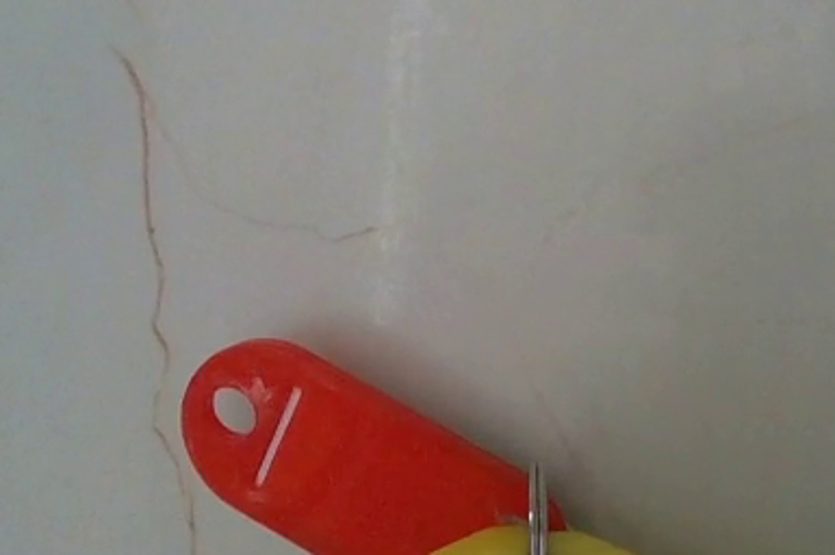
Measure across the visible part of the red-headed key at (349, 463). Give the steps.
Actual span ≈ 2.1 cm
Endpoints: (303, 546), (387, 397)
Span in pixels = √((387 − 303)² + (546 − 397)²) = 171 px
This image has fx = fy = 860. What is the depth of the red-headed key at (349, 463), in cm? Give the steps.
Depth = focal length × actual span ÷ span in pixels = 860 × 2.1 ÷ 171 = 10.6 cm
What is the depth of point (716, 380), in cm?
9.4
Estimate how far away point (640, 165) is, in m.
0.094
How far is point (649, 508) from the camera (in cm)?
9.7
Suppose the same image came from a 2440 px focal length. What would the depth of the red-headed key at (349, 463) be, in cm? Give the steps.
Depth = focal length × actual span ÷ span in pixels = 2440 × 2.1 ÷ 171 = 30.0 cm
